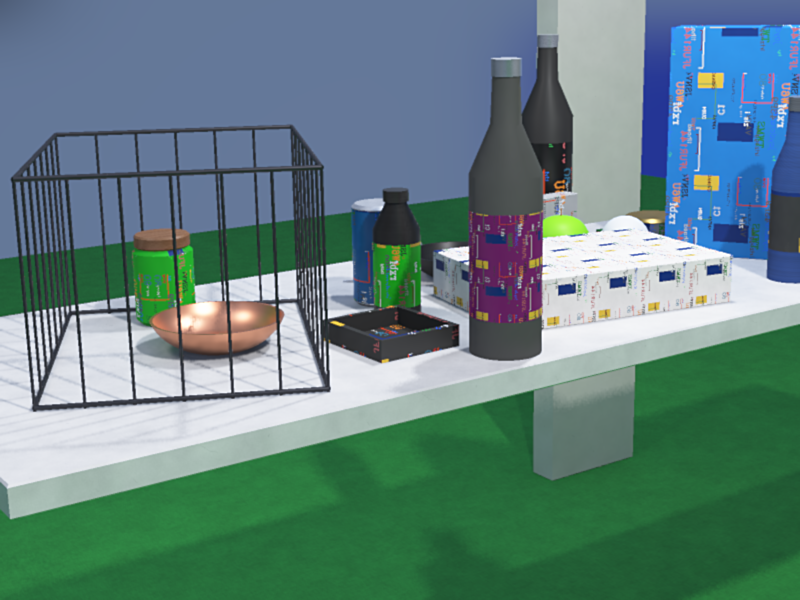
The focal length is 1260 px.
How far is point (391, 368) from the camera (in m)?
1.266
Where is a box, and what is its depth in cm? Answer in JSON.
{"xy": [607, 276], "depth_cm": 142.0}
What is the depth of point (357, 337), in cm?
131.2
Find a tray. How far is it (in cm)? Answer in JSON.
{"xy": [391, 326], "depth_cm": 141.0}
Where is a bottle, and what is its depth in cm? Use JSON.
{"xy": [505, 230], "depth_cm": 125.1}
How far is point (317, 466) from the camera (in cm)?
313.4
